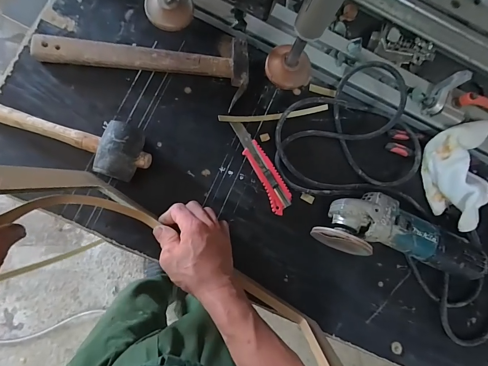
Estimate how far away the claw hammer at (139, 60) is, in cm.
47.6
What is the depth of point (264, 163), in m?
0.484
